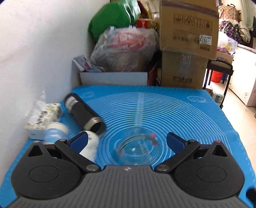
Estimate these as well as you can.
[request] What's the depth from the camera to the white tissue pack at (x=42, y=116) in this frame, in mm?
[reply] Approximately 290 millimetres.
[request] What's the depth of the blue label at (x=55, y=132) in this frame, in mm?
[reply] Approximately 237 millimetres.
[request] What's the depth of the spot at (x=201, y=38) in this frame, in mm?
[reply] Approximately 362 millimetres.
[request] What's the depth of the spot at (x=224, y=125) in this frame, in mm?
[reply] Approximately 301 millimetres.
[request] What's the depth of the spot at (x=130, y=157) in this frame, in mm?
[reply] Approximately 250 millimetres.
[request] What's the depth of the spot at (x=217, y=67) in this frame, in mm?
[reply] Approximately 510 millimetres.
